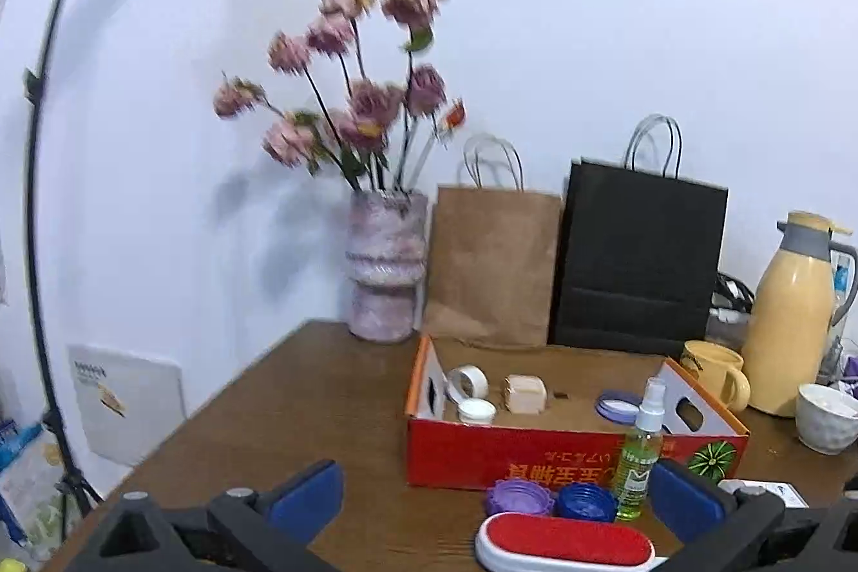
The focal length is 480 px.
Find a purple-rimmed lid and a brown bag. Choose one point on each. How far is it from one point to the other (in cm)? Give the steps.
Purple-rimmed lid: at (512, 495), depth: about 38.7 cm
Brown bag: at (494, 239), depth: about 76.5 cm
Difference in the image plane: about 29.5 cm
Depth difference = 76.5 - 38.7 = 37.8 cm
Total distance = sqrt(difference in the image plane^2 + depth difference^2) = sqrt(29.5^2 + 37.8^2) = 47.9 cm
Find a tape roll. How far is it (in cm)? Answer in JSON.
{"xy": [466, 381], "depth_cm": 59.2}
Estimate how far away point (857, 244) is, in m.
0.81
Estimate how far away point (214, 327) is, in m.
0.88
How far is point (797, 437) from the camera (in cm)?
59.1
